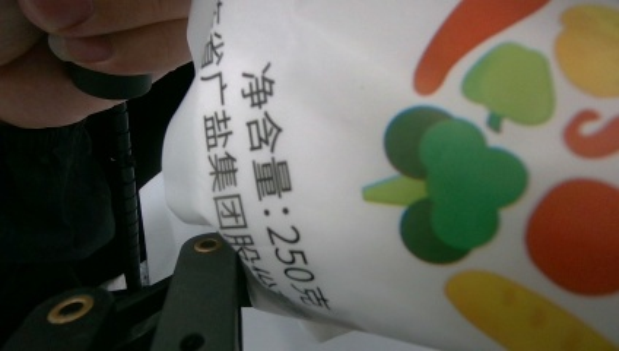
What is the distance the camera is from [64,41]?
11.7 centimetres

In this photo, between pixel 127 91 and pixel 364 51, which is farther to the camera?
pixel 127 91

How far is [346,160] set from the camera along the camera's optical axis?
61 millimetres

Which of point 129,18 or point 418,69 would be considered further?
point 129,18

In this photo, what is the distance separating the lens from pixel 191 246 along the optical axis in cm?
8.7

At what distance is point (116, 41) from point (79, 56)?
15 millimetres

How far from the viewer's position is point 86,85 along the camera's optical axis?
0.13 m

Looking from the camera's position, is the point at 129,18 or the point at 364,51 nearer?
the point at 364,51

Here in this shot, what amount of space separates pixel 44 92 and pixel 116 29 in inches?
1.87

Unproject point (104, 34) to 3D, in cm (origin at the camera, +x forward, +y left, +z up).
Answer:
(11.7, 7.6, 5.2)

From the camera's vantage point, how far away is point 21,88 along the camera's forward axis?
0.423 feet

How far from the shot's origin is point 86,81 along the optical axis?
0.429 feet

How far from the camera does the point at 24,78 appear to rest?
0.420ft

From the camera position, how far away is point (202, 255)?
84 millimetres

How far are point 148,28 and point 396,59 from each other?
11.1 centimetres

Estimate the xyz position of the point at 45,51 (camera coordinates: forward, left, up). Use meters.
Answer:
(0.129, 0.108, 0.050)
